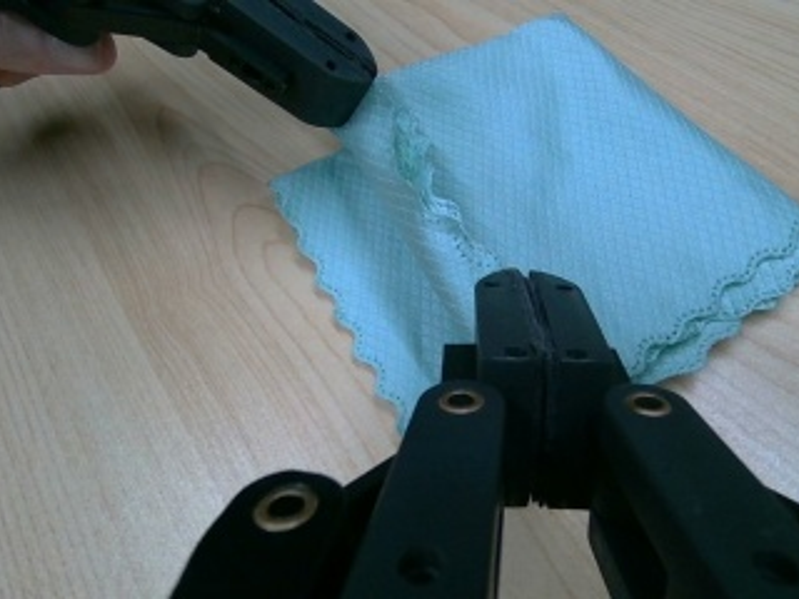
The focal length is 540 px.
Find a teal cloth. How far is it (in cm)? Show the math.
Position in the image: (520, 163)
Opposite edges: (361, 358), (680, 114)
Size in the image = sqrt((680 - 361)^2 + (358 - 114)^2) = 402 px
Real size: about 12.1 cm
Depth = focal length * real size / size in the image = 540 * 12.1 / 402 = 16.3 cm
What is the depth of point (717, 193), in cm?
15.3
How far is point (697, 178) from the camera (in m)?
0.156
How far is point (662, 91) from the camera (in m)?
0.189
